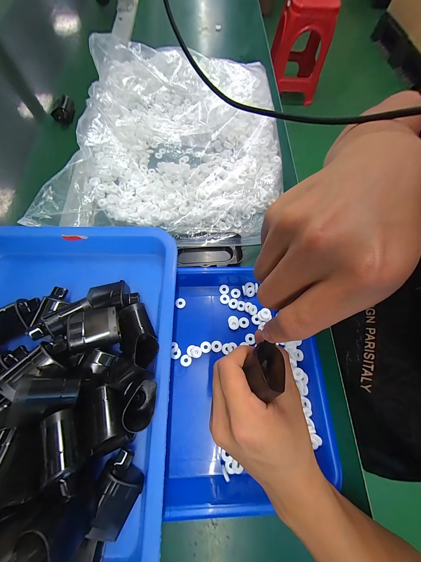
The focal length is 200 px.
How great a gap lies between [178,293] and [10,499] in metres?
0.214

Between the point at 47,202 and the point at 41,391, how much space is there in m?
0.248

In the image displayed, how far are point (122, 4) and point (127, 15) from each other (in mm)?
40

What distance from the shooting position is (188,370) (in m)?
0.239

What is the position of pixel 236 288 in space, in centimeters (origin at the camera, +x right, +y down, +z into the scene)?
(3.7, 1.1, 27.6)

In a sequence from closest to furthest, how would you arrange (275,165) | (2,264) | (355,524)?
(355,524) < (2,264) < (275,165)

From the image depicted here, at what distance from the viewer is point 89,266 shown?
25.5cm

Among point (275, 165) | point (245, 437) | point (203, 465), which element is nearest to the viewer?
point (245, 437)

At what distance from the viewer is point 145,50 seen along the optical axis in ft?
1.239

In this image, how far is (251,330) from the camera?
256 mm

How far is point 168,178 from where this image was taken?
329 millimetres

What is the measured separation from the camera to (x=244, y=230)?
0.306m

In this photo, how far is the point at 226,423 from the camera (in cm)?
14.1

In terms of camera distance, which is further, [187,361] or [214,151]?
[214,151]

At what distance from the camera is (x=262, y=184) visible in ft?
1.038

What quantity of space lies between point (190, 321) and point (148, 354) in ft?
0.237

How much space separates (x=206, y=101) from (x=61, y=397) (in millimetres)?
474

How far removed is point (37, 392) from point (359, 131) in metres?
0.346

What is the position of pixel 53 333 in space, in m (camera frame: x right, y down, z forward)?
(-0.150, 0.051, 0.188)

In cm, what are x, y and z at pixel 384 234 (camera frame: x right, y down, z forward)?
(7.2, -1.9, 8.2)

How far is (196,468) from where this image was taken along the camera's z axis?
8.24 inches

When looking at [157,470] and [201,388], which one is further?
[201,388]

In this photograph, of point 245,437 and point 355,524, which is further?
point 355,524
